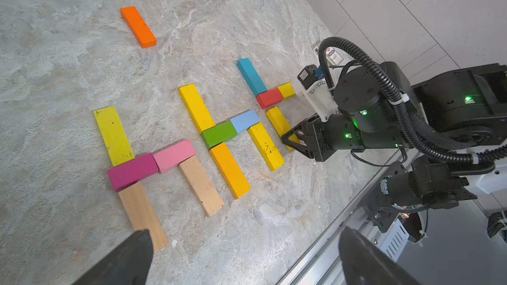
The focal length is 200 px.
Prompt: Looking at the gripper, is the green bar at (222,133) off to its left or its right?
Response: left

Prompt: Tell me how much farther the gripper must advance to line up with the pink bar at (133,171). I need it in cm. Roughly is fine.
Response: 16 centimetres

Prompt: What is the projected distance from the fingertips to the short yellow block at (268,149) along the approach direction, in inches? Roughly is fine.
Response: 10 inches

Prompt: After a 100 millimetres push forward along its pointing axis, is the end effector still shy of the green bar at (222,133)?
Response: yep

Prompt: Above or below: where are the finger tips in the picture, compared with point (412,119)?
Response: below

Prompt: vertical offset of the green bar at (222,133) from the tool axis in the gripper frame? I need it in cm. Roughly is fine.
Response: down: 10 centimetres

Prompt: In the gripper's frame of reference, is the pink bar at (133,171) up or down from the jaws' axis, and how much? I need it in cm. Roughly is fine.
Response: down: 10 centimetres

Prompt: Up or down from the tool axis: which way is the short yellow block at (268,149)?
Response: down

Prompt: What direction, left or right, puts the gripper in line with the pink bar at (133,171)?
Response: left

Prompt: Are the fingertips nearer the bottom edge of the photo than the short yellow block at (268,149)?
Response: yep

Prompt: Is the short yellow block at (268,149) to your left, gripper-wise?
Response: nope

